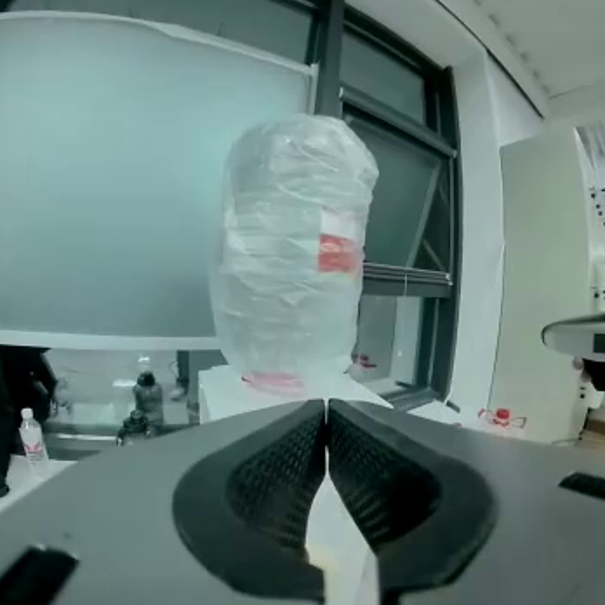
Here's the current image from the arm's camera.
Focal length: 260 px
breadth of the bottle at pixel (x=301, y=178): 23.1 cm.
